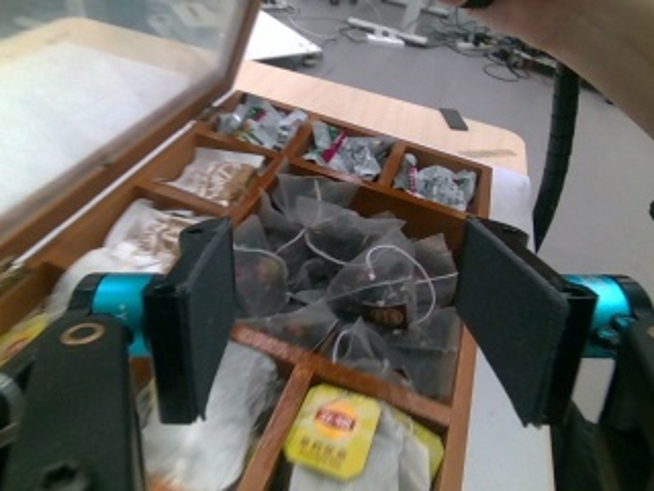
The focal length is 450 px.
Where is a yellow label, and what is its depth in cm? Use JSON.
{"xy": [332, 434], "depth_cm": 15.4}
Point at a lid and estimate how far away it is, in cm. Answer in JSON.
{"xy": [27, 125], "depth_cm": 16.4}
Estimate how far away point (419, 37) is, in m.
2.510
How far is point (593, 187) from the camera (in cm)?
168.8
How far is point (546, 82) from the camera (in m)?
2.375
